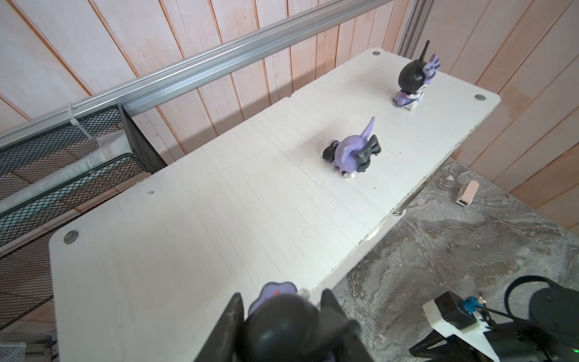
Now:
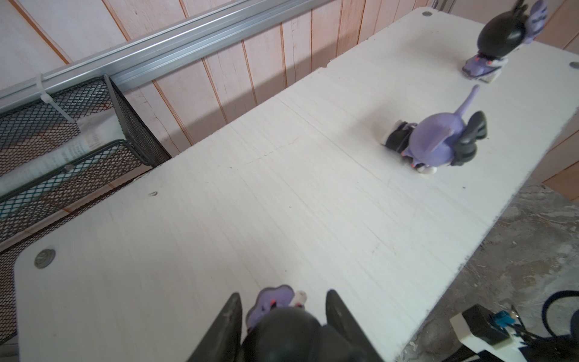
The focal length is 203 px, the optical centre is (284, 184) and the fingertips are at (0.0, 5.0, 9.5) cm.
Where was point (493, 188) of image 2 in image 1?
[394, 188]
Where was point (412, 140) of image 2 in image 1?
[335, 154]
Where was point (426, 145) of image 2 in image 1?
[339, 157]
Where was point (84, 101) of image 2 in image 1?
[101, 123]
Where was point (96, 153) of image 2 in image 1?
[110, 162]
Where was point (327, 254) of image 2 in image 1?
[270, 234]
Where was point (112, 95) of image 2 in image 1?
[123, 119]
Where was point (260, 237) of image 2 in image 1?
[225, 223]
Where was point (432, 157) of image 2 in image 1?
[346, 166]
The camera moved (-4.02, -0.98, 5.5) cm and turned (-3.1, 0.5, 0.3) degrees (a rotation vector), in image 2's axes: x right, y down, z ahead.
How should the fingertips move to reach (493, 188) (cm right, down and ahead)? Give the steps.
Match in image 1: (394, 188)
Lens distortion: small
Corrected for the turn = (394, 188) rotated by (3.1, -0.5, -0.3) degrees = (392, 176)
Shift in x = 392 − 493 = -101 px
Pixels from centre = 392 − 284 = 108 px
Depth = (focal length × move right − pixels from centre × move ahead) / shift = (203 × (-4.02) − 108 × 5.5) / (-101) = (-816.06 − 594) / (-101) = -1410.06 / (-101) = 14.0 cm
Right of the camera = (x − centre x) × depth / focal length = (493 − 284) × 14.0 / 203 = 14.4 cm
Down from the camera = (y − centre y) × depth / focal length = (188 − 184) × 14.0 / 203 = 0.3 cm
Offset = (right, down, depth) − fingertips = (14.4, 0.3, 14.0) − (0.0, 5.0, 9.5) = (14.4, -4.7, 4.5) cm
Is that point where the fingertips would close? no
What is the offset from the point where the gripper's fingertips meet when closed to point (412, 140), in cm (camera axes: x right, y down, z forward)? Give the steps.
Match in image 1: (335, 154)
Lens distortion: small
Corrected for the turn = (335, 154) rotated by (3.1, -0.5, -0.3) degrees = (333, 142)
Shift in x = 333 − 412 = -79 px
Pixels from centre = 333 − 284 = 49 px
Depth = (focal length × move right − pixels from centre × move ahead) / shift = (203 × (-4.02) − 49 × 5.5) / (-79) = (-816.06 − 269.5) / (-79) = -1085.56 / (-79) = 13.7 cm
Right of the camera ≈ 8.6 cm
Down from the camera ≈ -2.8 cm
Offset = (right, down, depth) − fingertips = (8.6, -2.8, 13.7) − (0.0, 5.0, 9.5) = (8.6, -7.8, 4.2) cm
Is that point where the fingertips would close? no
